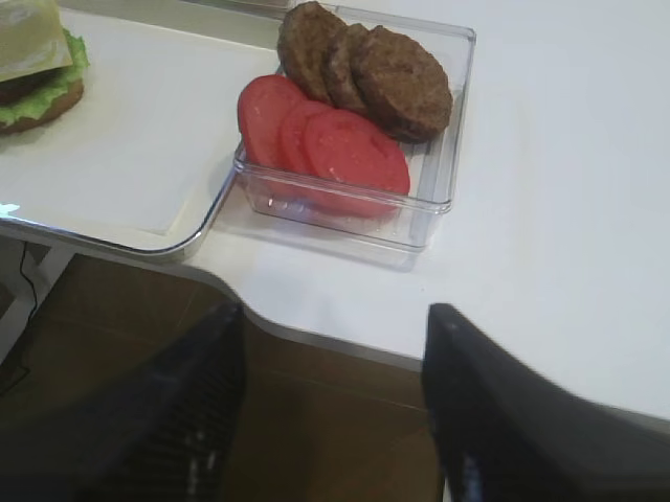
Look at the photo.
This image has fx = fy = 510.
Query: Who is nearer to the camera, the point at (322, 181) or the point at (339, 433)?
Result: The point at (322, 181).
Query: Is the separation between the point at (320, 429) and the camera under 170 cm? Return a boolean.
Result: True
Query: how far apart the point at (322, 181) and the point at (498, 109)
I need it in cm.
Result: 20.4 cm.
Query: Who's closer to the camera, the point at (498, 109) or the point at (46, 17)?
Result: The point at (46, 17).
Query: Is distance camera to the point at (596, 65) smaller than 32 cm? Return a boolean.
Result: False
